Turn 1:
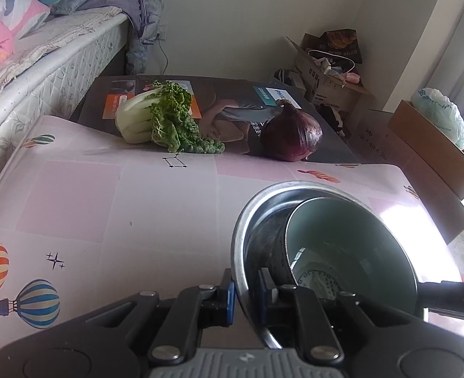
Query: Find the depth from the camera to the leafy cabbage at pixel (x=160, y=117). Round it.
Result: 13 inches.
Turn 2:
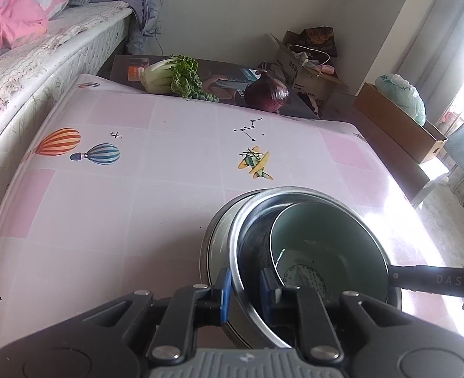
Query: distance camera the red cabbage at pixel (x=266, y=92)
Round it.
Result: 22 inches.
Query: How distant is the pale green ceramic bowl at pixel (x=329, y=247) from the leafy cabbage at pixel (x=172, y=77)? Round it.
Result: 18 inches.
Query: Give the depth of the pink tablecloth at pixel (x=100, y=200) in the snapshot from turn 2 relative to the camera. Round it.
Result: 10 inches.
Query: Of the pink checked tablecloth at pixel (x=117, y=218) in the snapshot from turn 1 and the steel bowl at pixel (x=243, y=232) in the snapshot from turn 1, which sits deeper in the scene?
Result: The pink checked tablecloth.
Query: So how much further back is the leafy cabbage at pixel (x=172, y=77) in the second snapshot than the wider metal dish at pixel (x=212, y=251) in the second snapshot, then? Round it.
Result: 13 inches.
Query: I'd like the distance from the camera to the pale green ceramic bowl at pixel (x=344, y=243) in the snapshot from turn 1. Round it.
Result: 8 inches.
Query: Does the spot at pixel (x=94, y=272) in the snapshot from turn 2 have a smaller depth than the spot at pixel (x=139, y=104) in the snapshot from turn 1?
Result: Yes.
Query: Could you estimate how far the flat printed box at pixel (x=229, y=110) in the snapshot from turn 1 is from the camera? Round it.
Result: 21 inches.
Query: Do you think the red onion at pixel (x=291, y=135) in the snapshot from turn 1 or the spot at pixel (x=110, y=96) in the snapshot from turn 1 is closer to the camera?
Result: The red onion at pixel (x=291, y=135) in the snapshot from turn 1.
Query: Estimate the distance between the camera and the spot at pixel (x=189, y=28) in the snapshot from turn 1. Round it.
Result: 54 inches.
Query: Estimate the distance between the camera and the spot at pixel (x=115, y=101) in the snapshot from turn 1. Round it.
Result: 19 inches.
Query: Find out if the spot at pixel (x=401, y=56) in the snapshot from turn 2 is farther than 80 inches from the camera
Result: No.
